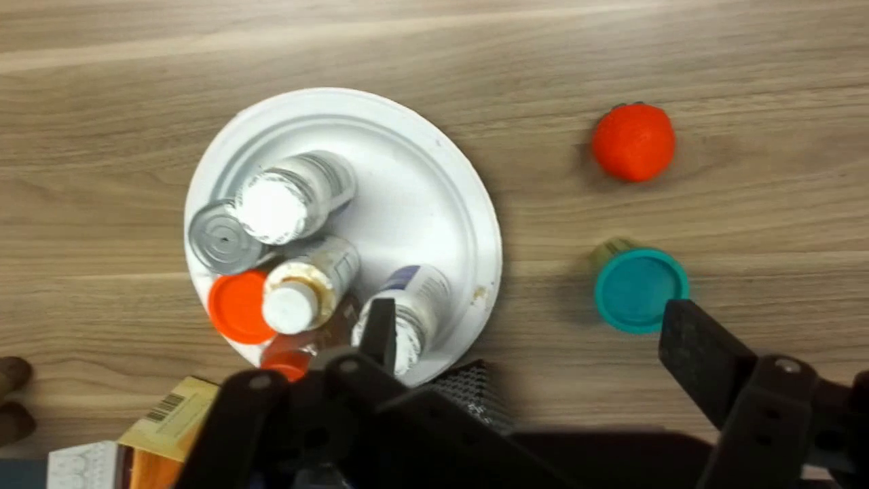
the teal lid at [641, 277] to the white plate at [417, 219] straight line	0.146 m
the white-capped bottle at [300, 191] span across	0.043 m
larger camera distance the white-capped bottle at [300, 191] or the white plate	the white plate
